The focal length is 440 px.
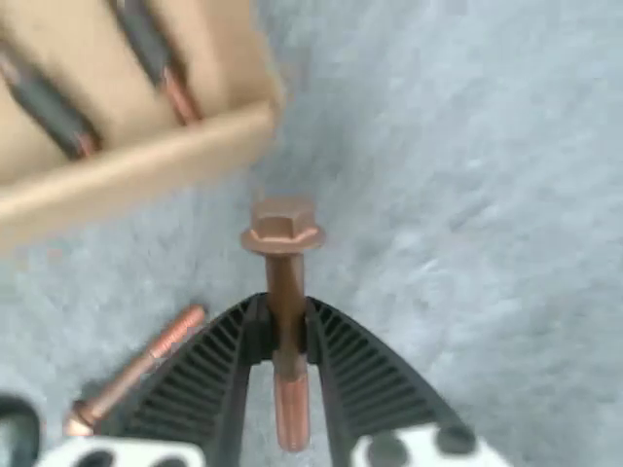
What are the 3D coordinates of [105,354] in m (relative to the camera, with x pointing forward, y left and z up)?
(0.206, 0.095, -0.056)

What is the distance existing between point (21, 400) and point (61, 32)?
16.9cm

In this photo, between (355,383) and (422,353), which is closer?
(355,383)

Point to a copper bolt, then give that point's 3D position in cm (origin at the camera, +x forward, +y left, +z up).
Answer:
(281,233), at (11.6, 0.7, 0.0)

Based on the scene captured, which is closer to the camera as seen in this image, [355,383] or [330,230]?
[355,383]

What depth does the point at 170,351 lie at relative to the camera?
8.10 inches

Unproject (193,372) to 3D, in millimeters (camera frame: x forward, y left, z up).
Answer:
(94, 25, -30)

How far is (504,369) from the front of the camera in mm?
247

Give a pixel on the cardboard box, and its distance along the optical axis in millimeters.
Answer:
(116, 185), 159 millimeters

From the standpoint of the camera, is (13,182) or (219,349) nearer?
(219,349)

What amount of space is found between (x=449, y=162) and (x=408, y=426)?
0.627 ft

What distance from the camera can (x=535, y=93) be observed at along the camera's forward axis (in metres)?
0.258

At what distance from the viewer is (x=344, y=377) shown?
0.094 meters

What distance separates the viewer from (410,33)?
9.55 inches

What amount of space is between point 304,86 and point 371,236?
87mm

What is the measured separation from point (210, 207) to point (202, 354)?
0.417 feet

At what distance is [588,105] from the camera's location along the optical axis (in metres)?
0.266

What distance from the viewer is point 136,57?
0.201m

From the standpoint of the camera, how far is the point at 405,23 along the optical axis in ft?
0.794
